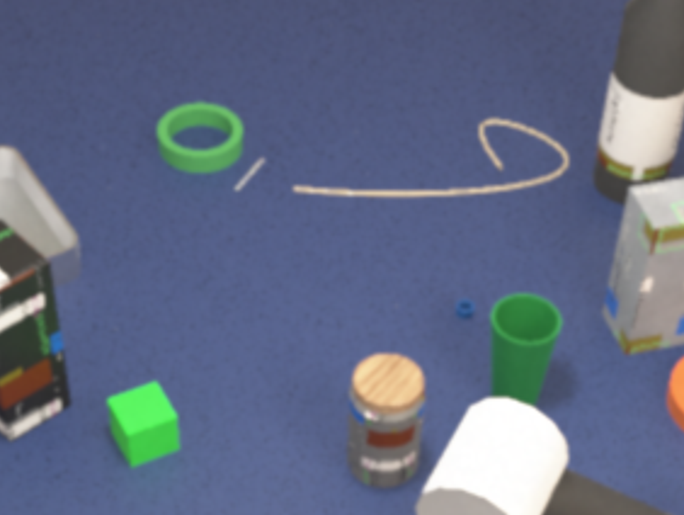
estimated 3D distance, the cup at (515, 358) to the block at (144, 423): 0.36 m
closest between the jar at (384, 421) and the bottle at (651, 78): the jar
front-most of the spot at pixel (585, 37), the spot at pixel (379, 402): the spot at pixel (379, 402)
